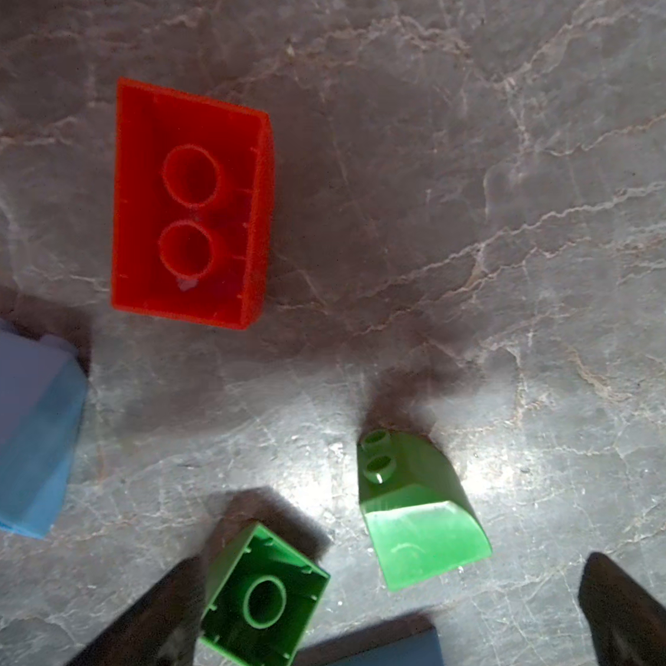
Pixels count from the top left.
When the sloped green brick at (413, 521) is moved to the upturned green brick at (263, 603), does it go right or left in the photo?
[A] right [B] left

B

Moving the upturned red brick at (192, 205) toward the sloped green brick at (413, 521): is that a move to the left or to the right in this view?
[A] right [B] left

A

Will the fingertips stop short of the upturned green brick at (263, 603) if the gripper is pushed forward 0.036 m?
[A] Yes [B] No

B

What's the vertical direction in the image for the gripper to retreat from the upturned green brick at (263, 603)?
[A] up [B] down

A

